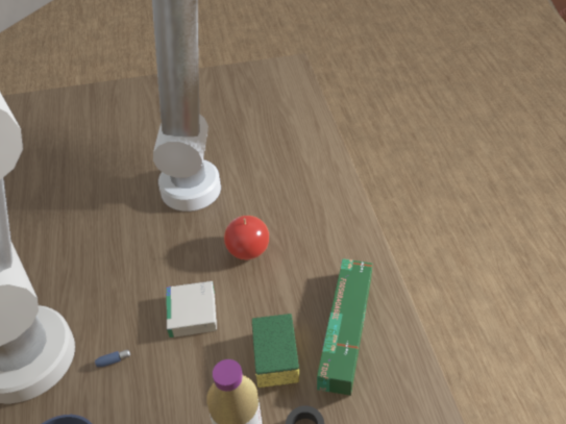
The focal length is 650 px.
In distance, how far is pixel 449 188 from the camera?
243.5 centimetres

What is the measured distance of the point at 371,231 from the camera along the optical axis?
104.0 centimetres

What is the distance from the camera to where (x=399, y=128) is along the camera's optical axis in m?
2.690

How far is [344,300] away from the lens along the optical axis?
35.66 inches

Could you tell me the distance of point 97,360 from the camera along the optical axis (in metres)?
0.886

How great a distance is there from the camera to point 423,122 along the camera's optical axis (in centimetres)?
271.3

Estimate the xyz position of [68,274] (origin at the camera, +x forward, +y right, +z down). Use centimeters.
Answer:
(100.9, -32.4, 9.5)

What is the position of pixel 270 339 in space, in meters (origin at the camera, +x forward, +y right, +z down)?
(0.865, -0.016, 0.169)

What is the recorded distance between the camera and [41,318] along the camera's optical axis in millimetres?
913

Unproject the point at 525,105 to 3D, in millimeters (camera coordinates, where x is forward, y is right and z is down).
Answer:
(2765, 1059, -464)

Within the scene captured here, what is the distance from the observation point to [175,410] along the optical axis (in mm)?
845

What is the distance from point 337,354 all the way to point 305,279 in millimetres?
161

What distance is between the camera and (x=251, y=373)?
87.6 centimetres
